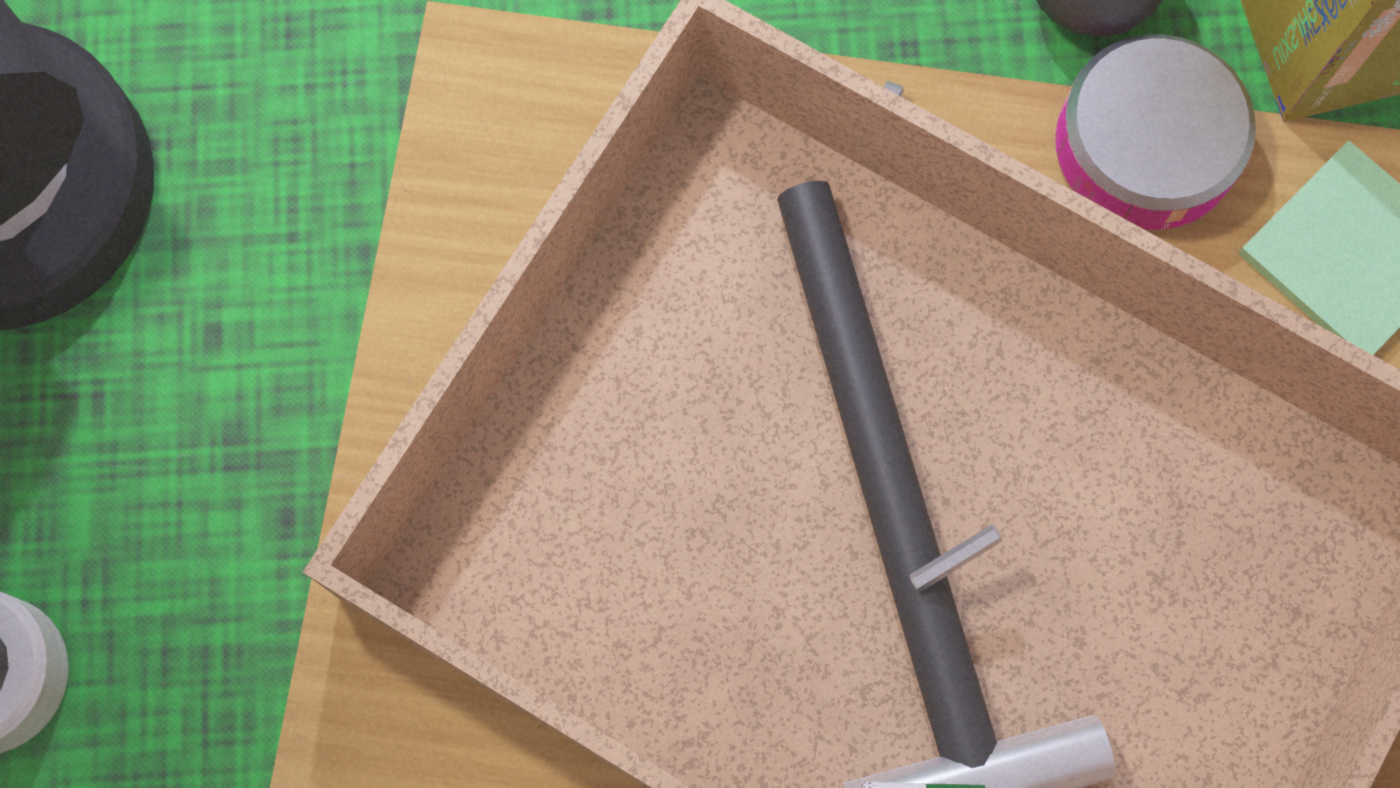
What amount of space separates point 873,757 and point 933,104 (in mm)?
303

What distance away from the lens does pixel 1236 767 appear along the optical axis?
30.82 inches

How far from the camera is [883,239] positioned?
0.843m

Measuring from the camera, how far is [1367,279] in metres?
0.832

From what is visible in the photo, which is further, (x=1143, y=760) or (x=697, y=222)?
(x=697, y=222)

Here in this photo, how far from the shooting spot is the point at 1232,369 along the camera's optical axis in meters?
0.825

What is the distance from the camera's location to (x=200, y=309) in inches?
33.07

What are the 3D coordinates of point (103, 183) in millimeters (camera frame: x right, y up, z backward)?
(-265, 94, -818)

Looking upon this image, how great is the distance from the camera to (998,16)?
87.5cm

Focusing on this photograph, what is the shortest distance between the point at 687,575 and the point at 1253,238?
29.9cm

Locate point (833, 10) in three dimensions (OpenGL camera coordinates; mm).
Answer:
(63, 182, -876)

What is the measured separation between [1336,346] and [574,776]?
365 mm

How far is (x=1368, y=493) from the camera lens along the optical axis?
0.812m

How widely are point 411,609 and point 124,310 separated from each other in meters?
0.194

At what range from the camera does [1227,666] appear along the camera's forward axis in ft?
2.603

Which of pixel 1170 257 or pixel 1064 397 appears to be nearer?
pixel 1170 257
